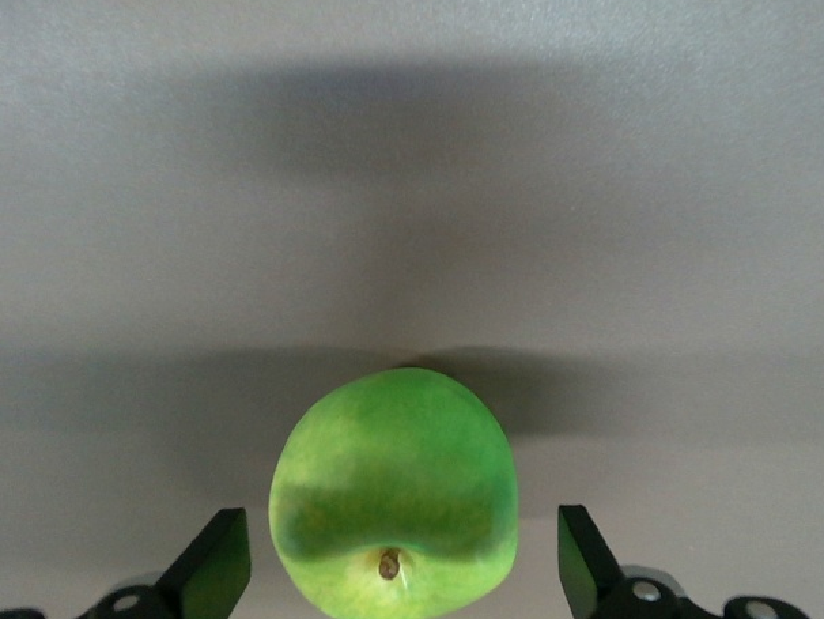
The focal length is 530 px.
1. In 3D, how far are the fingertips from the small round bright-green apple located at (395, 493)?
The distance from the fingertips to the small round bright-green apple located at (395, 493) is 2.0 cm.
